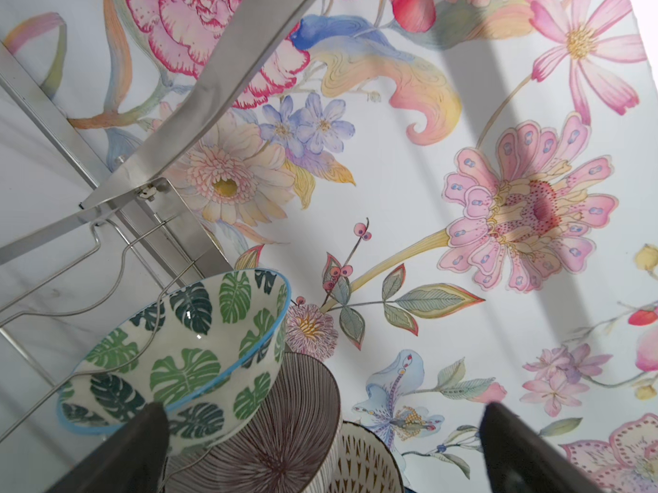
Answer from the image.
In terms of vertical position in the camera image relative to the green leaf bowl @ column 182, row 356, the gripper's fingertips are further down.
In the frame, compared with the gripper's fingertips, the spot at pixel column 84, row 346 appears higher.
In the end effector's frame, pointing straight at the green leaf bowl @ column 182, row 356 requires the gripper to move down.
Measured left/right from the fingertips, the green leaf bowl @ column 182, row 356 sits 0.09 m to the left.
